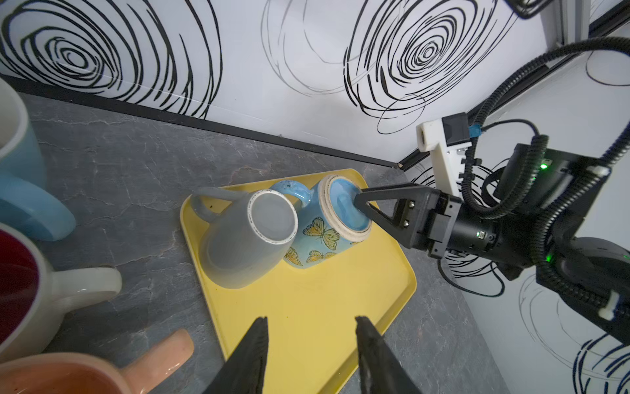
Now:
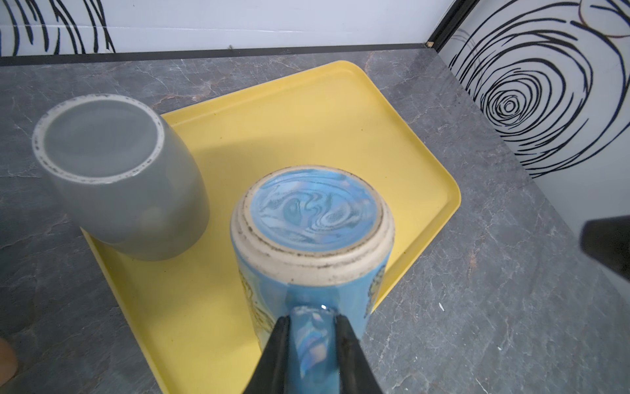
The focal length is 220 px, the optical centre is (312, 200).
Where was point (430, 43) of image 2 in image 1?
[400, 165]
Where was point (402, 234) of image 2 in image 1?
[380, 304]
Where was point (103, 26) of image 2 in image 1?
[208, 103]
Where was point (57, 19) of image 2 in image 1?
[182, 93]
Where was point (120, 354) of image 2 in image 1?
[202, 364]
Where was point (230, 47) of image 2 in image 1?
[280, 135]
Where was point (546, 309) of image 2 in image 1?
[460, 377]
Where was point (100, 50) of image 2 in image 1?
[195, 115]
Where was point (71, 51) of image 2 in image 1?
[175, 111]
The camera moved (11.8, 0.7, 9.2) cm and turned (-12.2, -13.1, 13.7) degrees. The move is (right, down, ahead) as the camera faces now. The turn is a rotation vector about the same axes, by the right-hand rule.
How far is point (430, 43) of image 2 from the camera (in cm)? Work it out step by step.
In image 1: (400, 165)
Lens distortion: small, but non-square pixels can throw off triangulation
Estimated depth: about 51.8 cm
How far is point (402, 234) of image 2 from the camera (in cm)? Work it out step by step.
In image 1: (380, 304)
Lens distortion: small, but non-square pixels can throw off triangulation
Estimated depth: about 26.9 cm
